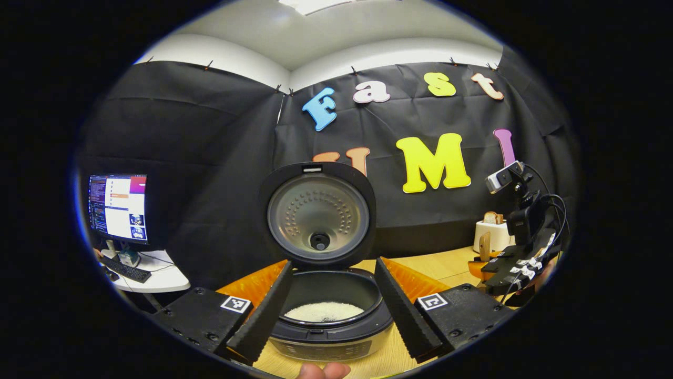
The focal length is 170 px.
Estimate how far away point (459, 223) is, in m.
0.588
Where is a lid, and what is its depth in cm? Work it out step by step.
Pixel: (316, 193)
Endpoints: (259, 215), (375, 215)
Size in pixels = 375 - 259 = 116 px
Actual size ≈ 22.2 cm
Depth = focal length × actual size / size in pixels = 170 × 22.2 / 116 = 32.5 cm
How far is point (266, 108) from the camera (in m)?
0.970
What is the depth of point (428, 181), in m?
0.655
